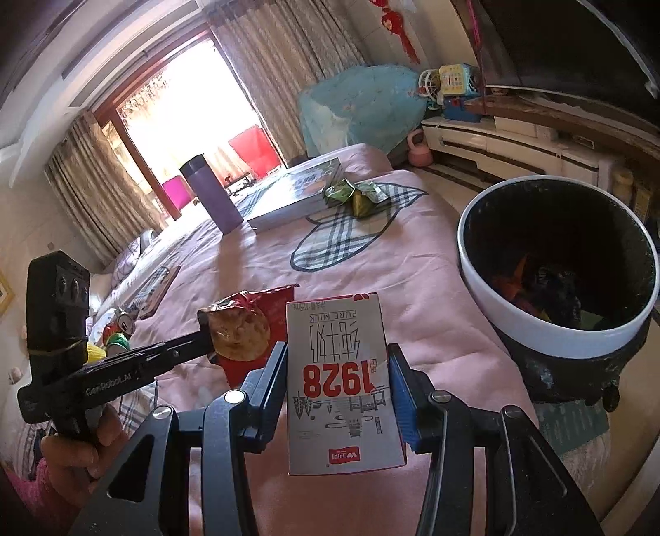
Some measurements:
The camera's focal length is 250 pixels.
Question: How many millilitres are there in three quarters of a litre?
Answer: 750 millilitres

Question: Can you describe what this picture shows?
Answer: A hand-held gripper is in front of a bed with pink bedding and assorted items on it, with a white-rimmed trash bin to the right and a bright, curtained opening behind.

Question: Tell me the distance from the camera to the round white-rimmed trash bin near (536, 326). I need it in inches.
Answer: 4.1

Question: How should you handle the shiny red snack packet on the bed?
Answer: Grip it gently by an edge so that you don't crush what may be inside.

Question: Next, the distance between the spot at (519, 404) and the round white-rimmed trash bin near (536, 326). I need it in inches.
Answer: 1.7

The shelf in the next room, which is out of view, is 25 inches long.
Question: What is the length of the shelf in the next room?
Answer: 25 inches

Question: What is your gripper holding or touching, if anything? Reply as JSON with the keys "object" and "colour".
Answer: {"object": "small box with printed red and black markings", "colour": "white"}

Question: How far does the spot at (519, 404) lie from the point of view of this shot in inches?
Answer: 3.9

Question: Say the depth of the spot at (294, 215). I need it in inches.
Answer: 14.9

